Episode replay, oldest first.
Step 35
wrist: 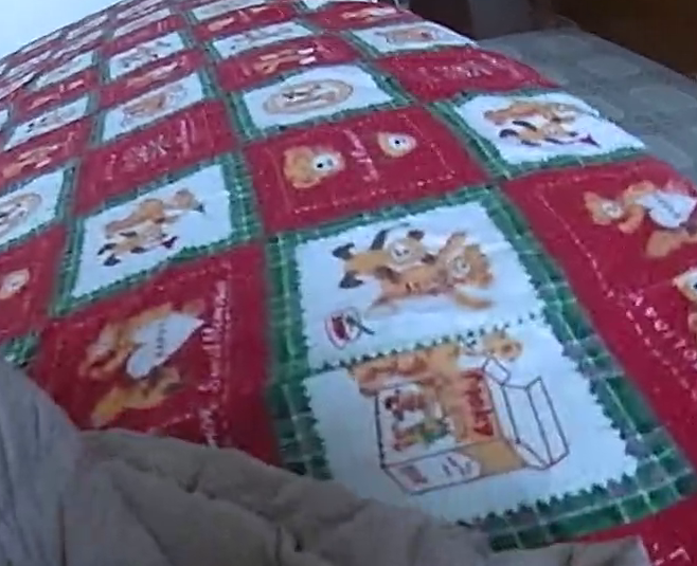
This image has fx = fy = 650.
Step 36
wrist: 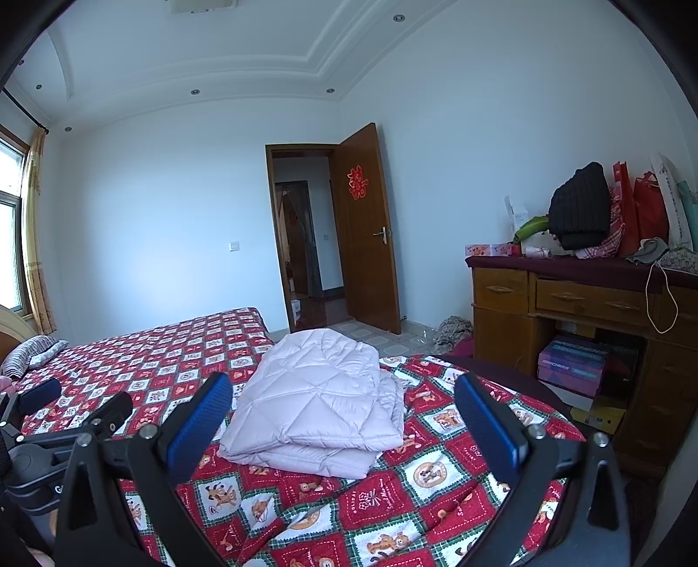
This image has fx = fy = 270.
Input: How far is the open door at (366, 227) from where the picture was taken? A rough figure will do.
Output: The open door at (366, 227) lies at roughly 99 inches from the camera.
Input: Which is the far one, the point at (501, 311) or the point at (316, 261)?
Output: Between the point at (501, 311) and the point at (316, 261), the greater distance from the camera belongs to the point at (316, 261).
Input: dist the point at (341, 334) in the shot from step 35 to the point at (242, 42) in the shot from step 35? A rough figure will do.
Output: distance from the point at (341, 334) in the shot from step 35 to the point at (242, 42) in the shot from step 35 is roughly 16 inches
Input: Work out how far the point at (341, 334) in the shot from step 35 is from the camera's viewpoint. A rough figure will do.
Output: Looking through the camera, the point at (341, 334) in the shot from step 35 is about 8 inches away.
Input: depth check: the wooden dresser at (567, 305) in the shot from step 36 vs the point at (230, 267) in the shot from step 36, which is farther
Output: Measured from the camera, the farther of the wooden dresser at (567, 305) in the shot from step 36 and the point at (230, 267) in the shot from step 36 is the point at (230, 267) in the shot from step 36.
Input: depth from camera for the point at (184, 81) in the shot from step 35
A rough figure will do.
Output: The point at (184, 81) in the shot from step 35 has a depth from the camera of 18 inches.
